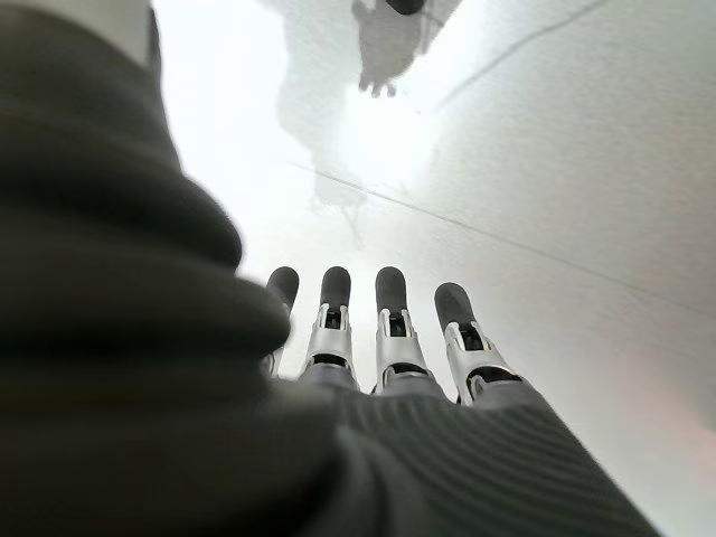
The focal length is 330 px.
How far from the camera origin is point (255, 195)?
0.606 m

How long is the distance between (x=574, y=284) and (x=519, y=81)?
36.7cm

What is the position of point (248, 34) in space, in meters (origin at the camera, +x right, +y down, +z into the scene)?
(-0.120, -0.355, 0.497)

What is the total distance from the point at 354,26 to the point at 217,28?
20.5 cm

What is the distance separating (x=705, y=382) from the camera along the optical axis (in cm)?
66.7

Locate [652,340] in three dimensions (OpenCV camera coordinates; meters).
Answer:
(0.629, 0.135, 0.636)

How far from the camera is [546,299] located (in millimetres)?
623

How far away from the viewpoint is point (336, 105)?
1.717 ft

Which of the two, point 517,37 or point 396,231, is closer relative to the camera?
point 517,37

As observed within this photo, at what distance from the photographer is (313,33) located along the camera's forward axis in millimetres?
486

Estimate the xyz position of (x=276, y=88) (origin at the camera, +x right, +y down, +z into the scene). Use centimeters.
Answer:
(-8.2, -28.7, 52.5)

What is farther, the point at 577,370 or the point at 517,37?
the point at 577,370

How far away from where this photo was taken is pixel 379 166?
553 millimetres

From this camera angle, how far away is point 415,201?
0.571 m

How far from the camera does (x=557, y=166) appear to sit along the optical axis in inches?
20.29

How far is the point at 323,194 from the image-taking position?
58.8cm

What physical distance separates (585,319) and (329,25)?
2.235ft

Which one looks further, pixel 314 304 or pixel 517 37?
pixel 314 304

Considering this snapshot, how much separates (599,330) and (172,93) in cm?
88.2

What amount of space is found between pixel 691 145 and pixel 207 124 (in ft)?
2.458

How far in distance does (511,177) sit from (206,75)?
512mm
